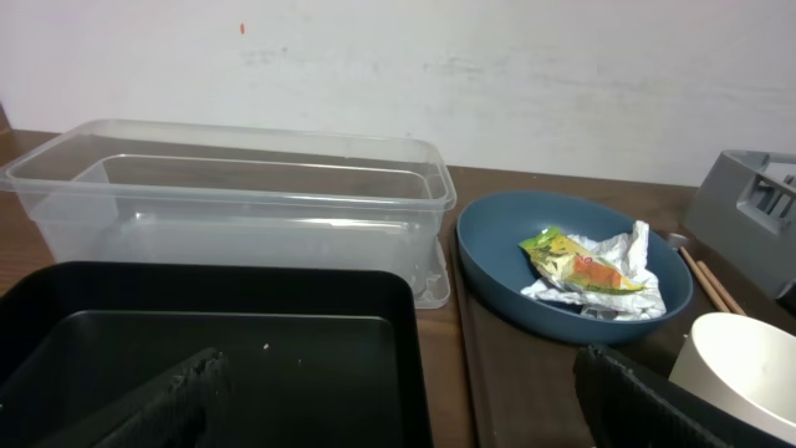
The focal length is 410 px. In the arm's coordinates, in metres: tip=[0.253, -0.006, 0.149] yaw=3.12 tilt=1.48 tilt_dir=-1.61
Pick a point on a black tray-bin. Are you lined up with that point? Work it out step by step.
Black tray-bin: pixel (213, 310)
Spot straight below the gripper: below the image
Offset right in the image ≈ -0.129 m
Offset up in the image ≈ 0.171 m
Image right, in the arm's axes = (cos(yaw), sin(yaw)) = (cos(3.12), sin(3.12)) = (-1.000, 0.022)
Image up, in the arm's axes = (-sin(yaw), cos(yaw)) = (-0.022, -1.000)
Move = offset right × image right + offset up × image up = -0.129 × (-1.000, 0.022) + 0.171 × (-0.022, -1.000) = (0.125, -0.174) m
New position = tip + move = (0.253, -0.006) + (0.125, -0.174) = (0.378, -0.180) m
Distance to move = √(0.125² + (-0.174)²) = 0.214 m
Lined up (within 0.02 m)? 0.214 ≥ 0.02, so no
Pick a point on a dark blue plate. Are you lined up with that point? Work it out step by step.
Dark blue plate: pixel (499, 249)
Spot straight below the gripper: below the image
Offset right in the image ≈ 0.120 m
Offset up in the image ≈ 0.278 m
Image right, in the arm's axes = (cos(yaw), sin(yaw)) = (cos(3.12), sin(3.12)) = (-1.000, 0.022)
Image up, in the arm's axes = (-sin(yaw), cos(yaw)) = (-0.022, -1.000)
Move = offset right × image right + offset up × image up = 0.120 × (-1.000, 0.022) + 0.278 × (-0.022, -1.000) = (-0.126, -0.275) m
New position = tip + move = (0.253, -0.006) + (-0.126, -0.275) = (0.127, -0.281) m
Distance to move = √((-0.126)² + (-0.275)²) = 0.302 m
Lined up (within 0.02 m)? 0.302 ≥ 0.02, so no
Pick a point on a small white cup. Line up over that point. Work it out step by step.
Small white cup: pixel (740, 361)
Spot straight below the gripper: below the image
Offset right in the image ≈ 0.216 m
Offset up in the image ≈ 0.098 m
Image right, in the arm's axes = (cos(yaw), sin(yaw)) = (cos(3.12), sin(3.12)) = (-1.000, 0.022)
Image up, in the arm's axes = (-sin(yaw), cos(yaw)) = (-0.022, -1.000)
Move = offset right × image right + offset up × image up = 0.216 × (-1.000, 0.022) + 0.098 × (-0.022, -1.000) = (-0.218, -0.093) m
New position = tip + move = (0.253, -0.006) + (-0.218, -0.093) = (0.035, -0.099) m
Distance to move = √((-0.218)² + (-0.093)²) = 0.237 m
Lined up to begin with (within 0.02 m)? 0.237 ≥ 0.02, so no
